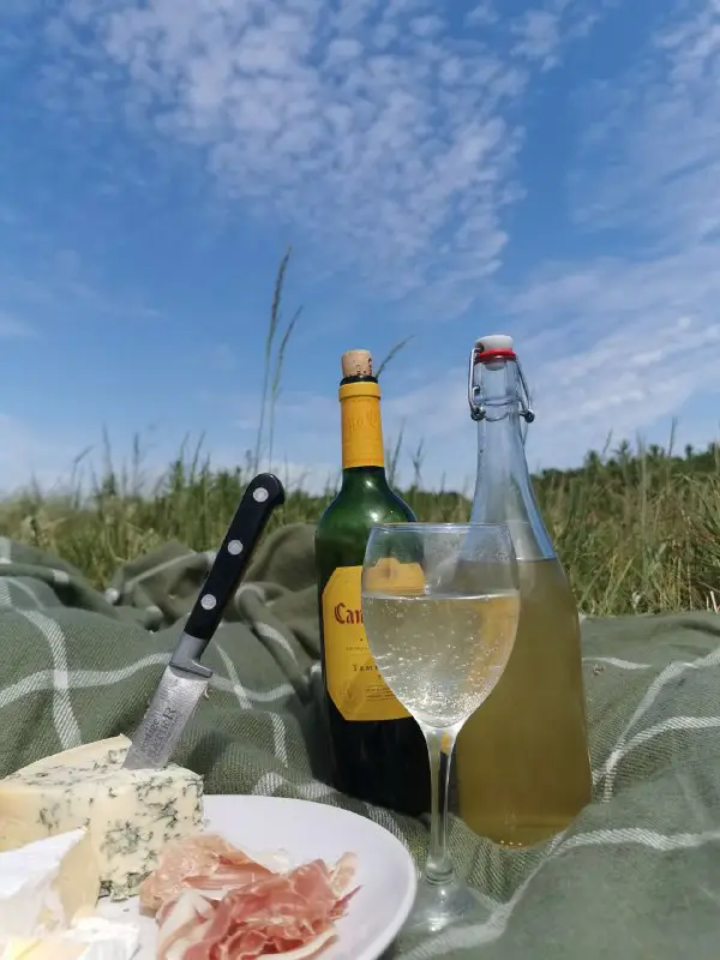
Let's figure out how wide the wine glass at x=442, y=657 is. Report lengths in centimeters.
7.1 cm

Which is greater in size, the green glass bottle at x=345, y=649 or the wine glass at x=442, y=657?
the green glass bottle

I want to know how far the glass bottle with cloudy liquid at x=544, y=655 is from the camera. Report lengths in centimeters.
78.1 cm

What's the depth of the green glass bottle at x=345, y=649 in this frame? Report lengths in centimeters.
79.5 cm

Compute the real length of the glass bottle with cloudy liquid at x=544, y=655. Report lengths in centimeters.
30.3 cm

